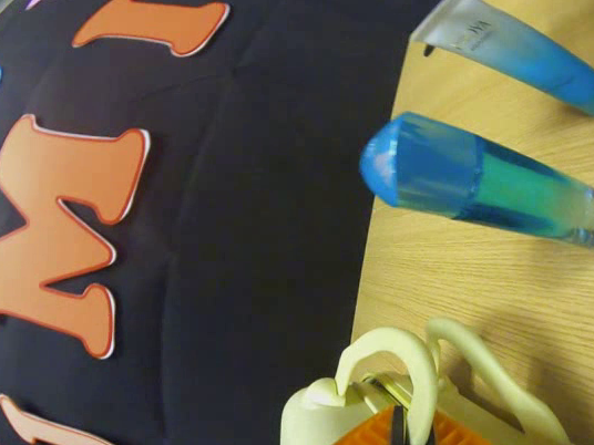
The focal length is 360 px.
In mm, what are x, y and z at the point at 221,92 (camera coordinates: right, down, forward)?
(-160, -276, 629)

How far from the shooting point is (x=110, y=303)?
0.540 metres

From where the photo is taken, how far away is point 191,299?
577mm

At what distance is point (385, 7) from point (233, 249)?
2.375ft

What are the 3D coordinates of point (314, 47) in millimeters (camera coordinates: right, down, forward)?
(6, -418, 670)

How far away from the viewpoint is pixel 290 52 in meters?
0.657

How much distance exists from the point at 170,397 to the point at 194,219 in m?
0.351

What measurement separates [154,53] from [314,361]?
0.725 m

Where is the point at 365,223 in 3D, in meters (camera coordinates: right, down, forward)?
(0.128, 0.001, 0.662)

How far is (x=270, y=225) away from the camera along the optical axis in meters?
0.625

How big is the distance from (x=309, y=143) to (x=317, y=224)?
0.174 m

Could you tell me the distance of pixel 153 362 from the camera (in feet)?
1.774

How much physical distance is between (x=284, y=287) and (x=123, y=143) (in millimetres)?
419

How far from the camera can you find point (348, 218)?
0.655 metres

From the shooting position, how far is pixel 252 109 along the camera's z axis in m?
0.646

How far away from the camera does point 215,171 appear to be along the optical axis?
2.037 ft

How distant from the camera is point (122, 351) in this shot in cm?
53.0

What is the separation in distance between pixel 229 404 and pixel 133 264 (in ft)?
1.046
